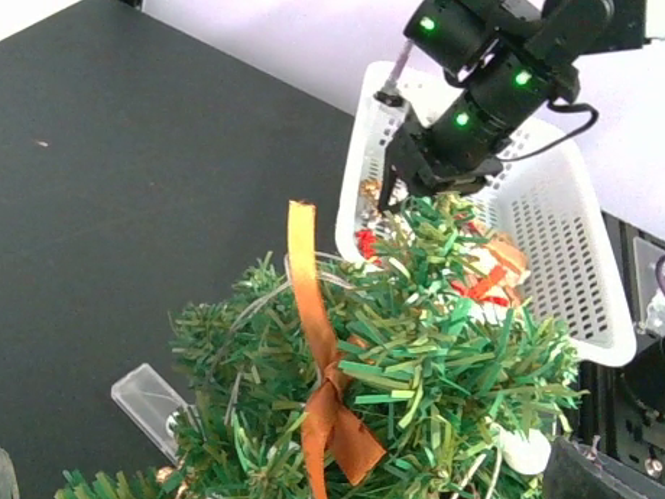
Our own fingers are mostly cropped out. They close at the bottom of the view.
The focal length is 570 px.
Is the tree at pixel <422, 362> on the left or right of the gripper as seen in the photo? right
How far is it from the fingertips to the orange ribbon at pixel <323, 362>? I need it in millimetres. 106 millimetres
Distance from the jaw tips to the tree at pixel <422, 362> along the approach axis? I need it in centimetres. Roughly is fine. 6 centimetres
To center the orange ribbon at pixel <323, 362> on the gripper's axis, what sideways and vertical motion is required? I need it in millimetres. right 13 millimetres, down 42 millimetres
